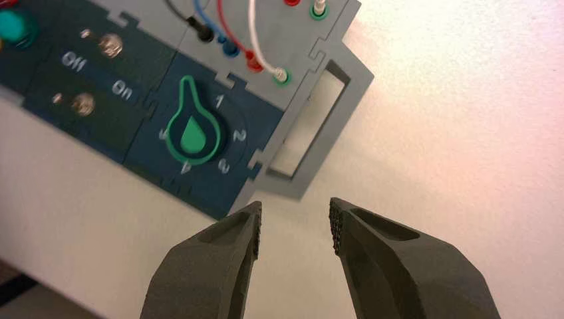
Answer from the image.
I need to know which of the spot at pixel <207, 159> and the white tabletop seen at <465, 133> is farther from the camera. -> The white tabletop seen at <465, 133>
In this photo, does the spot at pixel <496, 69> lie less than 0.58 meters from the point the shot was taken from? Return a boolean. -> True
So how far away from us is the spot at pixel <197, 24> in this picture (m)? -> 0.210 meters
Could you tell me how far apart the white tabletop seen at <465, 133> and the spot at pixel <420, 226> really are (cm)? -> 11.3 centimeters
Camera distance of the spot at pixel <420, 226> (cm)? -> 31.7 centimeters
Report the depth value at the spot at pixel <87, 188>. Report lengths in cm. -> 33.1 centimeters
